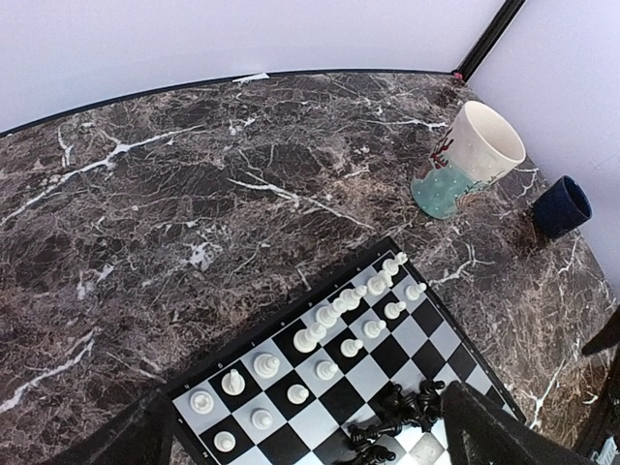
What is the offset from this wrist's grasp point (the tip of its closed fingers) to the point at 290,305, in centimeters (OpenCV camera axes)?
(-1.2, 0.8, 19.1)

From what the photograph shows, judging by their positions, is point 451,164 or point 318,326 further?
point 451,164

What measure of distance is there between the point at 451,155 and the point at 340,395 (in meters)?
0.271

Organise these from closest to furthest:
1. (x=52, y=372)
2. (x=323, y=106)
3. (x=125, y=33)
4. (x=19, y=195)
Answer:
(x=52, y=372) < (x=19, y=195) < (x=125, y=33) < (x=323, y=106)

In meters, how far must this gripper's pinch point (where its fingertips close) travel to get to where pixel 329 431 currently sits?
0.181

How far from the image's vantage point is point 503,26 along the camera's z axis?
0.594 meters

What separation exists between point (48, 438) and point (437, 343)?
369 millimetres

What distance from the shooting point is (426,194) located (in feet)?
1.282

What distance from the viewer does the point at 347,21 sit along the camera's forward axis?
18.44 inches

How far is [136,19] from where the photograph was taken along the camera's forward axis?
0.308 m

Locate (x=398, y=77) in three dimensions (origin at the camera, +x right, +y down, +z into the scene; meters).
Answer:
(0.189, -0.306, 0.582)

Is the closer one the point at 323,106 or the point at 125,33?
the point at 125,33

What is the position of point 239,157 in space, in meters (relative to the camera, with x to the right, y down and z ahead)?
(-0.071, -0.087, 0.370)

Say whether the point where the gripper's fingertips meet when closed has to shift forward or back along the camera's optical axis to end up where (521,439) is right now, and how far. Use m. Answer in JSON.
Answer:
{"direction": "back", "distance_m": 0.038}

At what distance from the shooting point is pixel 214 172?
1.148 feet

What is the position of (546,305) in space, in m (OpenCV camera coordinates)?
(0.373, 0.109, 0.403)

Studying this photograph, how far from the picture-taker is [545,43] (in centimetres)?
53.1

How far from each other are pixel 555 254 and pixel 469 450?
562mm

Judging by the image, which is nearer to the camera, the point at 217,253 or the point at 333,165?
the point at 217,253

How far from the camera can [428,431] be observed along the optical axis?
0.238 meters

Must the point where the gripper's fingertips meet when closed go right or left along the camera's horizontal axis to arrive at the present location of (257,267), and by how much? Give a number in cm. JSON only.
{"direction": "left", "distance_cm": 4.4}

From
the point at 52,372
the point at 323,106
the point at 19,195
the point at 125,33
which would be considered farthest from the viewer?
the point at 323,106

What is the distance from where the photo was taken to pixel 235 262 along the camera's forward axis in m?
0.307

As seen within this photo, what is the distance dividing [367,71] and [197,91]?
0.322 meters

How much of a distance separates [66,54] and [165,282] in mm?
304

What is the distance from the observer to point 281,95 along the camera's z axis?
446 mm

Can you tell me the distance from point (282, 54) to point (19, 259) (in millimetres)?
455
